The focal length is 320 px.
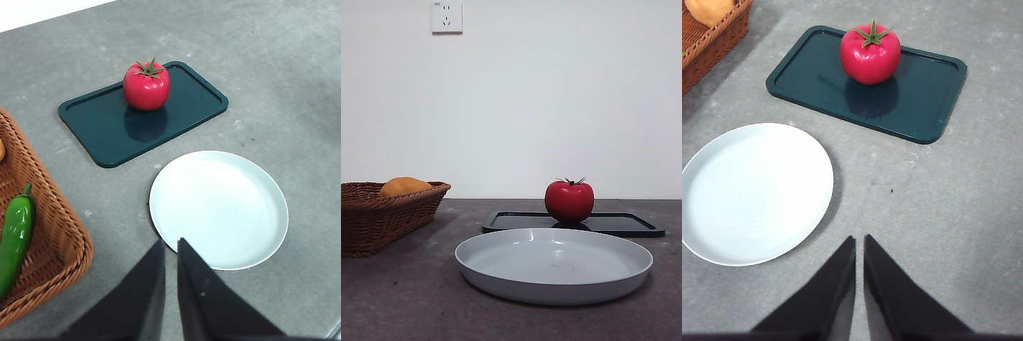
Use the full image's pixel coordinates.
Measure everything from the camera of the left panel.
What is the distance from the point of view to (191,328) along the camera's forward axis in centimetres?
9.2

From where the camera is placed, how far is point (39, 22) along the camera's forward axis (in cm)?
71.6

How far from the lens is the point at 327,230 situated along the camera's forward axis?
443 millimetres

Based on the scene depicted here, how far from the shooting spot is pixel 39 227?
15.73 inches

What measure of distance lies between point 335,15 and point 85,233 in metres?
0.861

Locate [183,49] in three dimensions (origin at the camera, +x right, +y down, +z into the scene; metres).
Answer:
(0.028, -0.260, 0.693)

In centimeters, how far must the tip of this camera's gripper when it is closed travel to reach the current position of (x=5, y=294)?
28.7

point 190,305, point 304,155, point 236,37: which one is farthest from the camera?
point 236,37

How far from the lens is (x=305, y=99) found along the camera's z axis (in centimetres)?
61.7

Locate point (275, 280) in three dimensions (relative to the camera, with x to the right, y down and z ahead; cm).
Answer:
(12.8, 13.4, 39.3)

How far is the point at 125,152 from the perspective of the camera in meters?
0.496

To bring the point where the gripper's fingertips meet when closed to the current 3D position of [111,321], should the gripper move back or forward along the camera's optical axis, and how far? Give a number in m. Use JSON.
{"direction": "back", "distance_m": 0.051}

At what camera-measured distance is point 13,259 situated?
35.0 centimetres

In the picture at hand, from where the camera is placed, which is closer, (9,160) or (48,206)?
(48,206)

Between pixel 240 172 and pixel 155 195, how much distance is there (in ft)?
0.448

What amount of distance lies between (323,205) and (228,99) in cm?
25.4

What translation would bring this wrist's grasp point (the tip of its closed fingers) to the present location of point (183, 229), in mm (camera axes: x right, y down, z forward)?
(15, 48, 300)

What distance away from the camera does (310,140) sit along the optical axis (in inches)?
21.63

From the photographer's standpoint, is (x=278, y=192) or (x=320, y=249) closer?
(x=320, y=249)

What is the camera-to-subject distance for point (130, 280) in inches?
3.54

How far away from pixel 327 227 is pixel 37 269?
377mm

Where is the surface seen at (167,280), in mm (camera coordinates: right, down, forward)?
(-4, 132, 385)

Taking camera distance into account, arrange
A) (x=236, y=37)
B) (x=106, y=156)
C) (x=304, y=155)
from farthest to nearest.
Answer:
(x=236, y=37)
(x=304, y=155)
(x=106, y=156)

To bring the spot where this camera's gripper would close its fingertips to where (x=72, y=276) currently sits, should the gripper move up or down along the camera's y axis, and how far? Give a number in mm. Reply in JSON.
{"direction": "down", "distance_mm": 74}

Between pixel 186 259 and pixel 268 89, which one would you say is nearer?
pixel 186 259

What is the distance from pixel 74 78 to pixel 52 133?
14.3 cm

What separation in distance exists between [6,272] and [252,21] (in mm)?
749
